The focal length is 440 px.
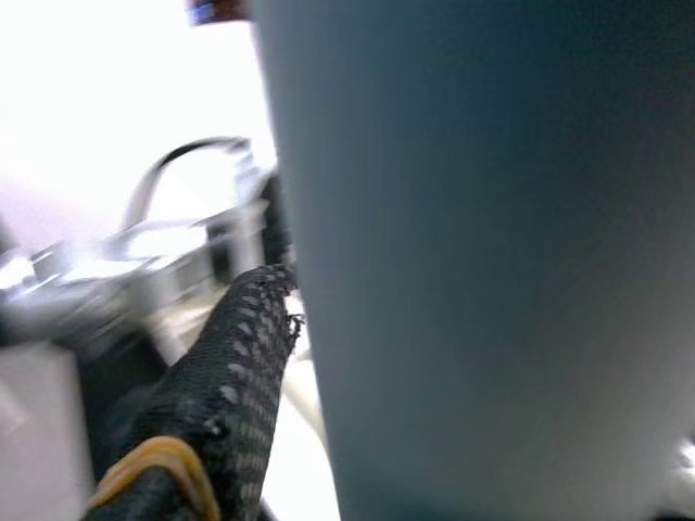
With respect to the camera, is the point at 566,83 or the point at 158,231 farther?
the point at 158,231

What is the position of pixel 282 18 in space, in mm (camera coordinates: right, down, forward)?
(-8, -30, 56)

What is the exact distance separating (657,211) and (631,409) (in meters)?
0.029

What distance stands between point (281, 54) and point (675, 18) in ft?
0.147

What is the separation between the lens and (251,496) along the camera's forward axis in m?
0.068

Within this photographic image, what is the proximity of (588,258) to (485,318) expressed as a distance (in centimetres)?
1.4

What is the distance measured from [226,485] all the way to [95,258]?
0.218 m

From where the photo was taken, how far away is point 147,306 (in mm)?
251

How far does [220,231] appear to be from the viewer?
23.4cm

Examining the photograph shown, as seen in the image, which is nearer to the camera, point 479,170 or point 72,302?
point 479,170

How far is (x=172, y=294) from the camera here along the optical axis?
9.75 inches

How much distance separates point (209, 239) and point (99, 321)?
8.2 centimetres

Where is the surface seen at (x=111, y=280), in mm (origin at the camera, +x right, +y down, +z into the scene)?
(-128, 13, 239)

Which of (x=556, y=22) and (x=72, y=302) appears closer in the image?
(x=556, y=22)

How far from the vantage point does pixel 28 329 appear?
23.1 centimetres

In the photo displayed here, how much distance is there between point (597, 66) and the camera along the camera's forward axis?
0.046 metres

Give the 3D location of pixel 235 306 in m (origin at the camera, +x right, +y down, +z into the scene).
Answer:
(-0.020, 0.009, 0.080)

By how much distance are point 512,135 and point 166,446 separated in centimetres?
6.0

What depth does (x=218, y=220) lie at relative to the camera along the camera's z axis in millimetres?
231

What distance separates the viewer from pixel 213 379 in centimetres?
6.5

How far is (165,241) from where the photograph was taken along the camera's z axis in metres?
0.240
